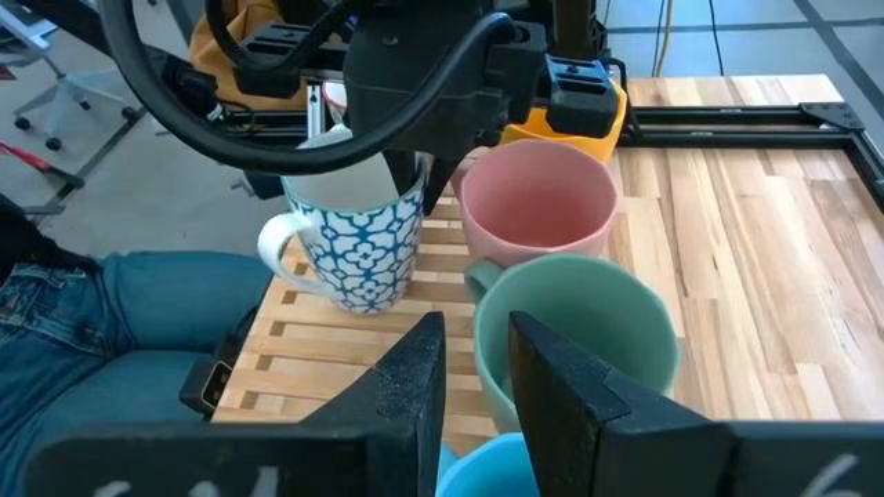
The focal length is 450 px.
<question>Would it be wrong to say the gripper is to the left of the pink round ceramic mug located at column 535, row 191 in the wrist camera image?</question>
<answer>no</answer>
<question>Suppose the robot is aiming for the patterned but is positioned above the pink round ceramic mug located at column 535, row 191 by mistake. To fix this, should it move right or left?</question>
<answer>left</answer>
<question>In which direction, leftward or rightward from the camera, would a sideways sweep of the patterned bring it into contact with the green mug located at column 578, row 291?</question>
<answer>rightward</answer>
